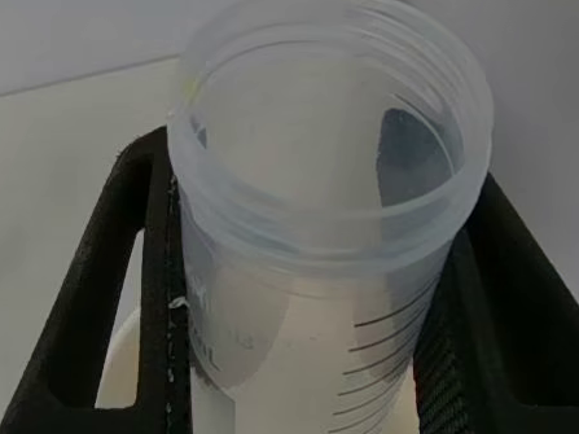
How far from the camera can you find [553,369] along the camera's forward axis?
4.88 inches

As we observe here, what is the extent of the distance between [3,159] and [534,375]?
9.18 inches

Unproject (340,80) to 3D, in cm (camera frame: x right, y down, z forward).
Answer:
(0.9, -2.6, 16.3)

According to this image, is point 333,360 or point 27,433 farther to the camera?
point 333,360

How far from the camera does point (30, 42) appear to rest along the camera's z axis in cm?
30.0

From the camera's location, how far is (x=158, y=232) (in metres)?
0.140

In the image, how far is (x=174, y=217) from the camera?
145 mm

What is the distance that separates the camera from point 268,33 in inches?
6.15

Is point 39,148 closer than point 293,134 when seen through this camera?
No

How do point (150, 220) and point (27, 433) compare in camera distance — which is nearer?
point (27, 433)

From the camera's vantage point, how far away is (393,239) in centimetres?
12.5

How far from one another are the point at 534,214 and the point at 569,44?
66mm

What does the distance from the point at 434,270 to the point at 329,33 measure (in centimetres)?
5.1

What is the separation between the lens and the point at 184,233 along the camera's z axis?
5.40 inches

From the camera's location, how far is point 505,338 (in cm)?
13.4

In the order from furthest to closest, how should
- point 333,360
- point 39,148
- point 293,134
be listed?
1. point 39,148
2. point 293,134
3. point 333,360

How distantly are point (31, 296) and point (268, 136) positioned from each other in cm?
14.6

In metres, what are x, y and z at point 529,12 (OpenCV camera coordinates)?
(0.067, -0.058, 0.244)

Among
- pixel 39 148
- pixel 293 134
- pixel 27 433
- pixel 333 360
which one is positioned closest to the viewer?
pixel 27 433

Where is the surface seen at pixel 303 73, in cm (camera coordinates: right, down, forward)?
(0.2, -2.8, 16.2)

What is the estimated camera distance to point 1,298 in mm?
280

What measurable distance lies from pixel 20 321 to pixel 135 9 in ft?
0.388

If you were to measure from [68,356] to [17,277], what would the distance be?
0.178 m
